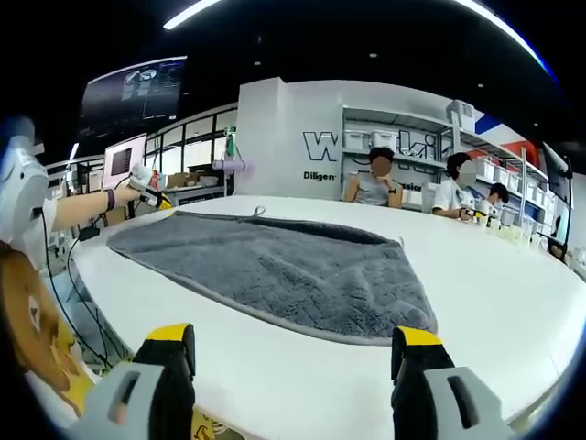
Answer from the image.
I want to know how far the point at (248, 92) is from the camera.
Estimated at 111.3 inches.

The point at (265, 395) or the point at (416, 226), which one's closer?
It's the point at (265, 395).

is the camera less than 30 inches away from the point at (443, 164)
No

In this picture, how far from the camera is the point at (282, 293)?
Around 8.6 inches.

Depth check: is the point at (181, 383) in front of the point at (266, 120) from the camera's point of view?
Yes

